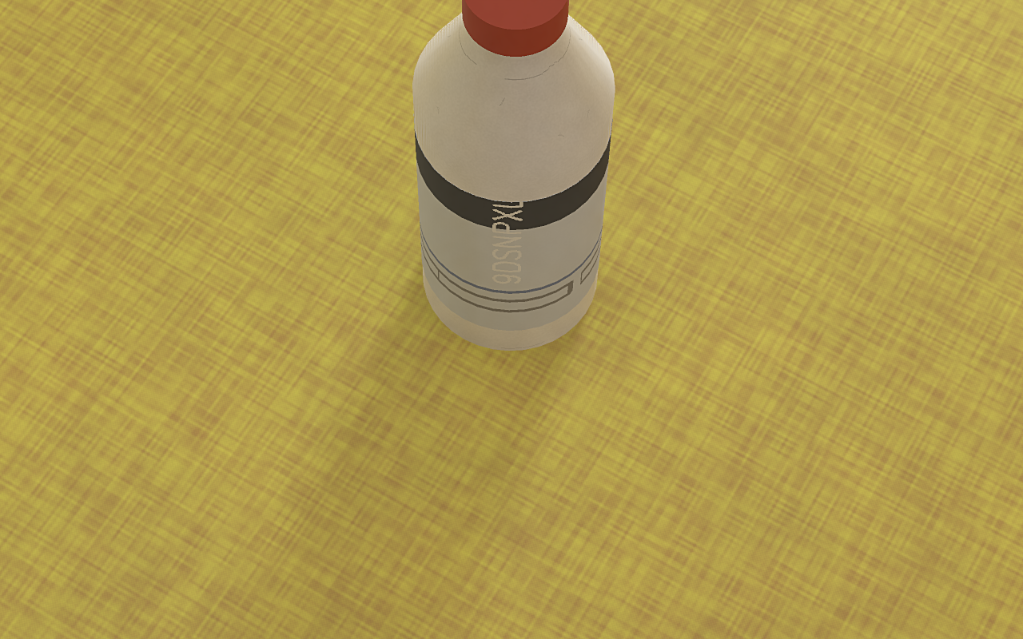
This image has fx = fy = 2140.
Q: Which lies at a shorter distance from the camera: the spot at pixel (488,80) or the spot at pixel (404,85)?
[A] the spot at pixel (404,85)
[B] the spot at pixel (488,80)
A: B
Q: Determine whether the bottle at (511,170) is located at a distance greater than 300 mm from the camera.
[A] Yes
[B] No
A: A
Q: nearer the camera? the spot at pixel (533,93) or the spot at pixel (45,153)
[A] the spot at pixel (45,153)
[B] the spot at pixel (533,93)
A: B
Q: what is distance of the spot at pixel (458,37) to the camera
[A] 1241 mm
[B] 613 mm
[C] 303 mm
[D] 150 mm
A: B
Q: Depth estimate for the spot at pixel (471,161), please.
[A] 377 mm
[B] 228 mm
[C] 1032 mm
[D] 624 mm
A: D
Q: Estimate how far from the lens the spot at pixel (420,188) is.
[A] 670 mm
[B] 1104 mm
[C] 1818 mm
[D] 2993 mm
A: A
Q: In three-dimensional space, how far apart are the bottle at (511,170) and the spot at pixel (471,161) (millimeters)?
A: 12 mm
